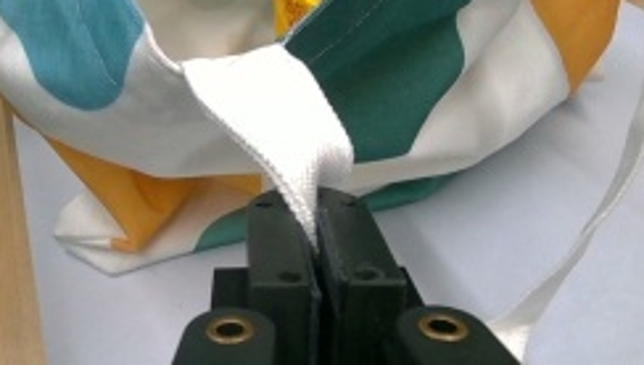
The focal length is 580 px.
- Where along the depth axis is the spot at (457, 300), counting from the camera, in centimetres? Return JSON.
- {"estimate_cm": 29.4}
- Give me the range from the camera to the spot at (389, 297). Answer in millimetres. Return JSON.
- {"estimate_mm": 76}
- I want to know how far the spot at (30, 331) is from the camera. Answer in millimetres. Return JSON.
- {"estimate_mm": 277}
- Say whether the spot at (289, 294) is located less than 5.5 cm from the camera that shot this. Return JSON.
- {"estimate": false}
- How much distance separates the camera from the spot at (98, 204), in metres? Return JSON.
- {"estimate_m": 0.312}
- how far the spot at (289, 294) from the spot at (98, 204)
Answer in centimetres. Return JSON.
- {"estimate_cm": 26.5}
